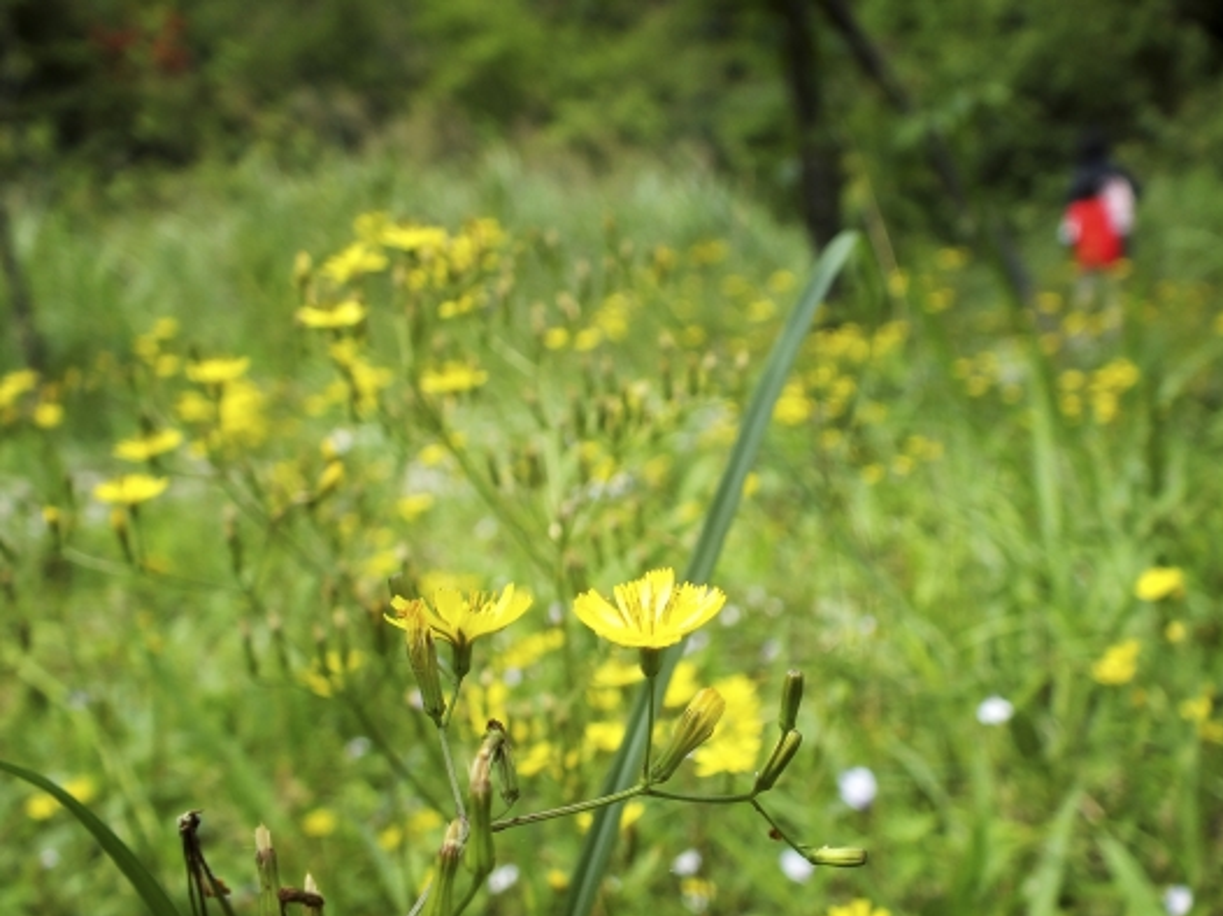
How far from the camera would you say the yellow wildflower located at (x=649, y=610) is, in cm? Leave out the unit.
10.6
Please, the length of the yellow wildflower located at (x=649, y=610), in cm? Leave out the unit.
1.0
